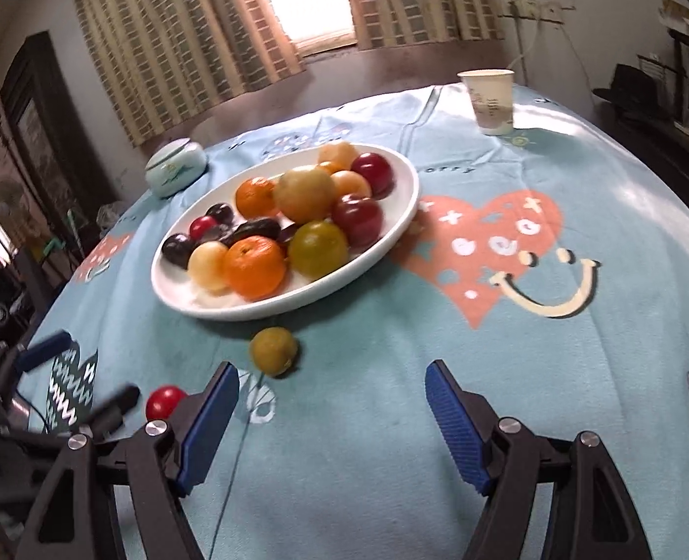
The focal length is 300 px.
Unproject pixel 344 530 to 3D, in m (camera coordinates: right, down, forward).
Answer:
(0.001, 0.111, 0.101)

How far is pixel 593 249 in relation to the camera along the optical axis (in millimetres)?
160

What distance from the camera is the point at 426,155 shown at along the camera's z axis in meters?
0.32

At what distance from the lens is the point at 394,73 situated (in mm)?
877

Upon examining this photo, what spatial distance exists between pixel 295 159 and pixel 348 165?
83 mm

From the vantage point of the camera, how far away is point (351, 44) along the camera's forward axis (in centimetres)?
81.4

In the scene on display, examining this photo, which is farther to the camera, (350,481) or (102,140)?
(102,140)

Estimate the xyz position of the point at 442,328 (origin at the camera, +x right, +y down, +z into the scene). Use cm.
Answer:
(5.5, 2.7, 16.4)

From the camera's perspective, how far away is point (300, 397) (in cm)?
15.9

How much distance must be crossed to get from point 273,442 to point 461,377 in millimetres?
104

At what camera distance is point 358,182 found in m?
0.24

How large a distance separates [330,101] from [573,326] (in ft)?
3.62

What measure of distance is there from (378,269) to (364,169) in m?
0.10

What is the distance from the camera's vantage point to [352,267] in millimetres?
175

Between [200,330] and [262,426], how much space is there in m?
0.10

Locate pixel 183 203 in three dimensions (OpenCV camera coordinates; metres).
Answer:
(-0.267, -0.130, 0.445)

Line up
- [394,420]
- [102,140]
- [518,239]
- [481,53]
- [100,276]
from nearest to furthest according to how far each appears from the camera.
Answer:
[394,420] → [518,239] → [100,276] → [481,53] → [102,140]

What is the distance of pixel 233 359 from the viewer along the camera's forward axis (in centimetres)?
19.1

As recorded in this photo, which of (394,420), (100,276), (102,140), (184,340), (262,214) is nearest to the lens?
(394,420)

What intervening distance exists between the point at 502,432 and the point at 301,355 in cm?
13.1

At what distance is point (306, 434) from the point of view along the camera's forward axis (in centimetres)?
14.2

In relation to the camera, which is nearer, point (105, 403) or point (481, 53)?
point (105, 403)

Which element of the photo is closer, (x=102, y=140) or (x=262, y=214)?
(x=262, y=214)
